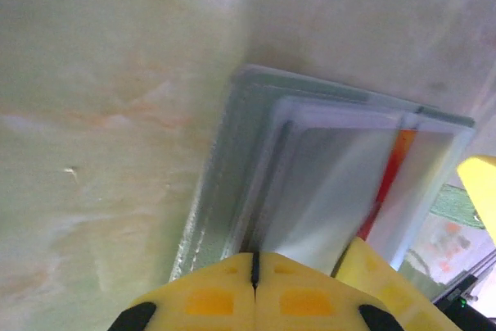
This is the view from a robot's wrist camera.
Query: With the camera's leftward direction counted as positive, is the sideways correction the gripper needs to line up with the red card @ (390,179) positive or negative?
Result: negative
Query: If the red card @ (390,179) were nudged away from the picture's centre line, which way would it travel, left or right?
Result: right
